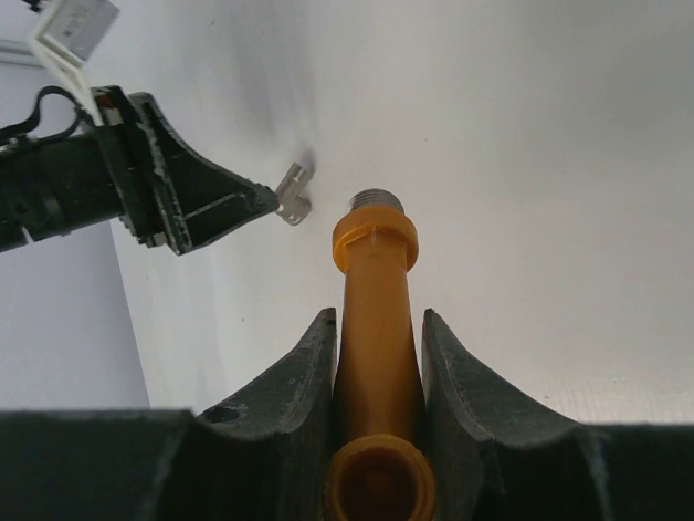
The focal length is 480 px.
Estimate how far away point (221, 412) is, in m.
0.074
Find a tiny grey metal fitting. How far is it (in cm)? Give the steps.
Position in the image: (369, 198)
Edge pixels: (352, 199), (399, 201)
Size in the image = sqrt((399 - 352)^2 + (201 - 199)^2) = 47 px
Real size: about 1.6 cm
Distance from the camera = focal length * real size / size in the image = 480 * 1.6 / 47 = 16.3 cm
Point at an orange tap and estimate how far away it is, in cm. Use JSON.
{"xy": [379, 481], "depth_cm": 9.0}
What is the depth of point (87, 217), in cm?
29.9
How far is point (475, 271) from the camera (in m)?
0.310
